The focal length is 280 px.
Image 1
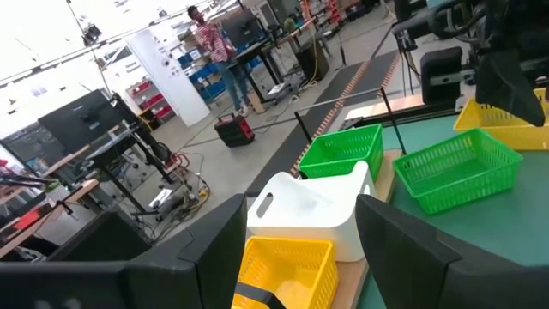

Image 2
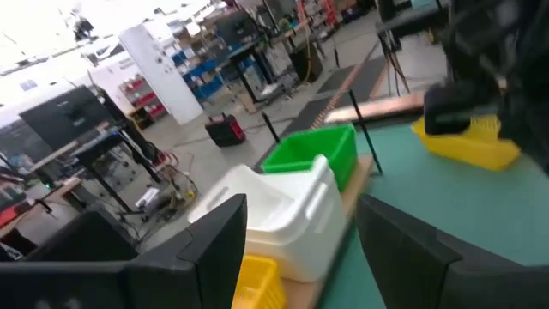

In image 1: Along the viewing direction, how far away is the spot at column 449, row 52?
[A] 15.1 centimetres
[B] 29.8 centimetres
[B]
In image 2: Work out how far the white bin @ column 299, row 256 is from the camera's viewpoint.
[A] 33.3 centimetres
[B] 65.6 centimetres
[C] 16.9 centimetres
[A]
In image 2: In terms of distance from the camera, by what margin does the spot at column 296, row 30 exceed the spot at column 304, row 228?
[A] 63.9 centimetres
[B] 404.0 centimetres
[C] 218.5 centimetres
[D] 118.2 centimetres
[B]
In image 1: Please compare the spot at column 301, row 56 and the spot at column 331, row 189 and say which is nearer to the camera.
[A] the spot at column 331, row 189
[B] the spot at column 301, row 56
[A]
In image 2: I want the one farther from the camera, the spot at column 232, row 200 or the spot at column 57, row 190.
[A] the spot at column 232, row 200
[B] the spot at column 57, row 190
[B]
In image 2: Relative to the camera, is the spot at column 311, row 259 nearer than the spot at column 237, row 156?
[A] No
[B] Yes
[B]
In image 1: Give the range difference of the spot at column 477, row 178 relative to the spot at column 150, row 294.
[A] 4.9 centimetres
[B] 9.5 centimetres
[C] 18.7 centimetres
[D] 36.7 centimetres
[D]
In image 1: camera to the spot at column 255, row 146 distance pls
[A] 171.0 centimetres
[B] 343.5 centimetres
[B]
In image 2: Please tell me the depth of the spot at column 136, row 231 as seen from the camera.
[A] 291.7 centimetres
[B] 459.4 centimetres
[A]
